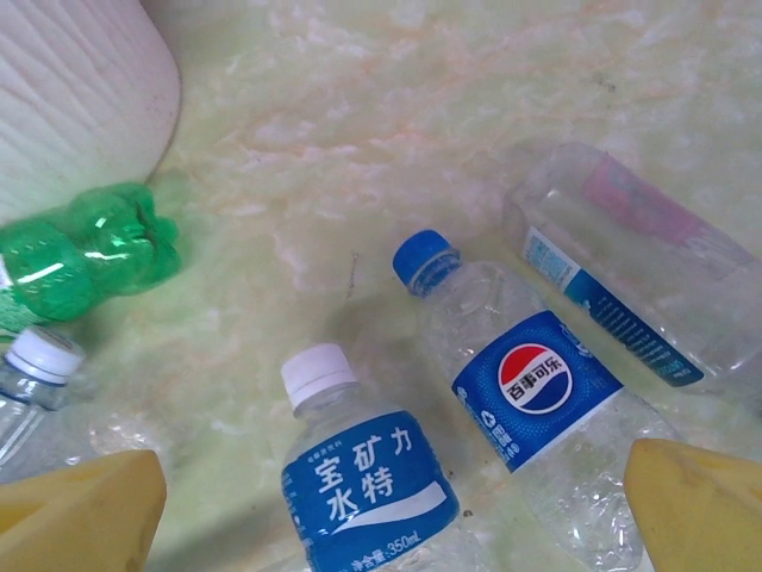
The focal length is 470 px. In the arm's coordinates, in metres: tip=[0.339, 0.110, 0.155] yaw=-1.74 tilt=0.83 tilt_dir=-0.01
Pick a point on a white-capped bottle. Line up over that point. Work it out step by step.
White-capped bottle: at (363, 478)
Going straight down, the gripper lands at: (437, 469)
Offset right in the picture ≈ -0.025 m
Offset up in the picture ≈ -0.002 m
Picture right, in the arm's axes = (cos(yaw), sin(yaw)) = (cos(-1.74), sin(-1.74)) = (-0.168, -0.986)
Picture up, in the arm's axes = (-sin(yaw), cos(yaw)) = (0.986, -0.168)
Move = offset right × picture right + offset up × picture up = -0.025 × (-0.168, -0.986) + (-0.002) × (0.986, -0.168) = (0.002, 0.025) m
Target = tip + move = (0.339, 0.110) + (0.002, 0.025) = (0.341, 0.135) m
Distance to move = √(0.002² + 0.025²) = 0.025 m
Already lined up (within 0.02 m)? 0.025 ≥ 0.02, so no
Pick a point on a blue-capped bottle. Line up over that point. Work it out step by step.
Blue-capped bottle: at (536, 395)
Going straight down, the gripper lands at: (437, 469)
Offset right in the picture ≈ 0.039 m
Offset up in the picture ≈ 0.025 m
Picture right, in the arm's axes = (cos(yaw), sin(yaw)) = (cos(-1.74), sin(-1.74)) = (-0.168, -0.986)
Picture up, in the arm's axes = (-sin(yaw), cos(yaw)) = (0.986, -0.168)
Move = offset right × picture right + offset up × picture up = 0.039 × (-0.168, -0.986) + 0.025 × (0.986, -0.168) = (0.018, -0.043) m
Target = tip + move = (0.339, 0.110) + (0.018, -0.043) = (0.357, 0.067) m
Distance to move = √(0.018² + (-0.043)²) = 0.047 m
Already lined up (within 0.02 m)? 0.047 ≥ 0.02, so no
